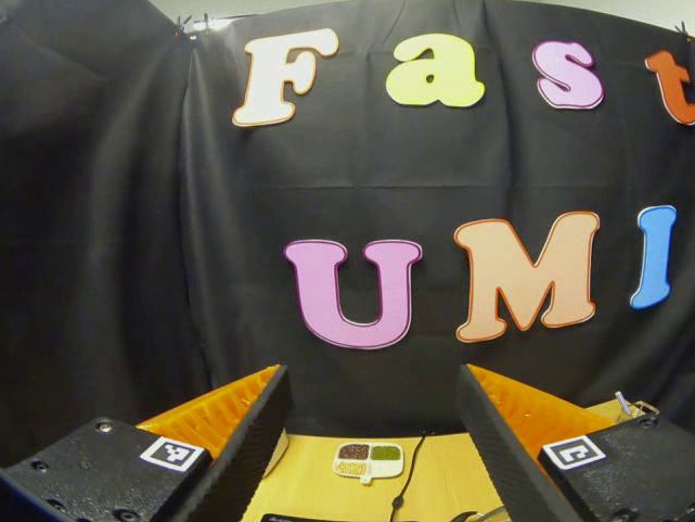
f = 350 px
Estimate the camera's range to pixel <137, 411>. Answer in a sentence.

That's 51.7 cm.

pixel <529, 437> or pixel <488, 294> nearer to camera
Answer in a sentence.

That would be pixel <529, 437>.

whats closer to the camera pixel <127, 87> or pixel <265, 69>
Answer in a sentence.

Pixel <127, 87> is nearer.

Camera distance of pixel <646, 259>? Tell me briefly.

Somewhere near 58.4 cm.

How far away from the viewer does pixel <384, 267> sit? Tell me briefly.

About 67.8 cm from the camera.

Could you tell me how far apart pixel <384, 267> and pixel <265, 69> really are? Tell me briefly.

Roughly 57.6 cm in a straight line.

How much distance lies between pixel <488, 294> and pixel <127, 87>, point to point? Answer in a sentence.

I get 88.5 cm.

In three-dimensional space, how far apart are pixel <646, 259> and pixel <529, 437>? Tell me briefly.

79.8 cm or so.

